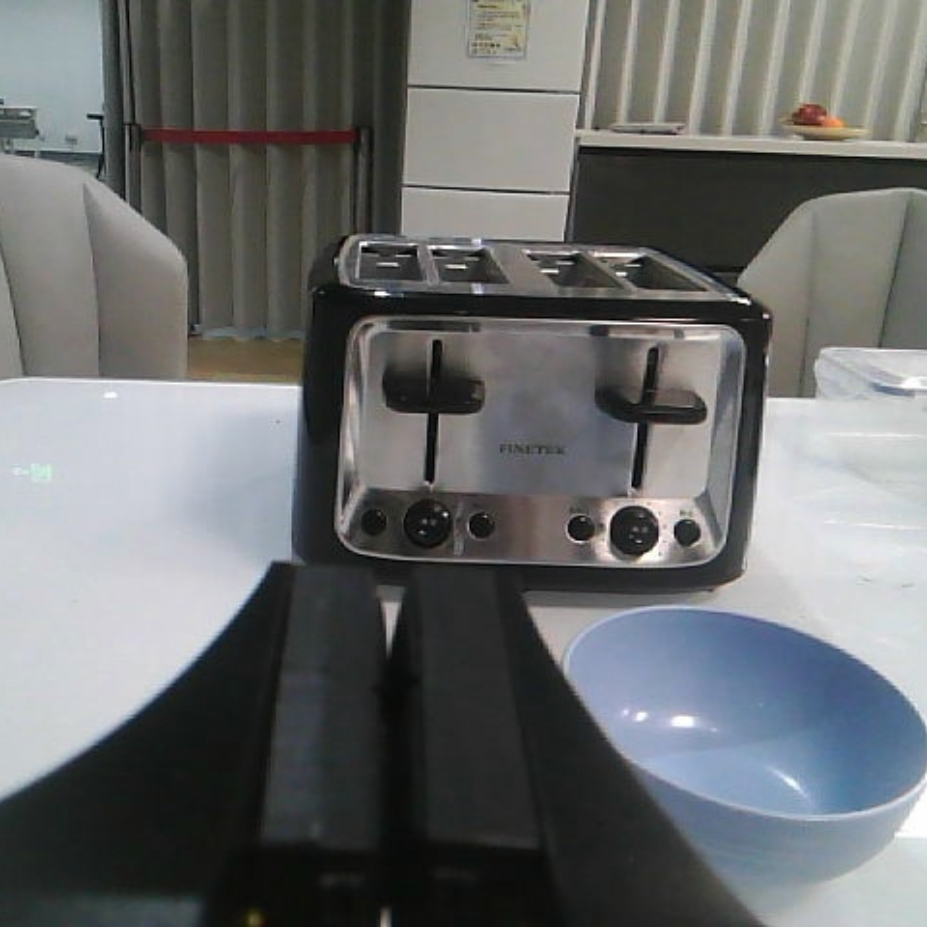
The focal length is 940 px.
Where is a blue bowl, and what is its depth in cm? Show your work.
Position in the image: (746, 738)
Endpoints: (664, 607), (871, 856)
Apparent size = √((871 - 664)² + (856 - 607)²) = 324 px
Physical size ≈ 13.1 cm
Depth = focal length × physical size / apparent size = 940 × 13.1 / 324 = 38.0 cm
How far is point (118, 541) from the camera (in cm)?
59.3
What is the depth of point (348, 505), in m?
0.524
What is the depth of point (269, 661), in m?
0.094
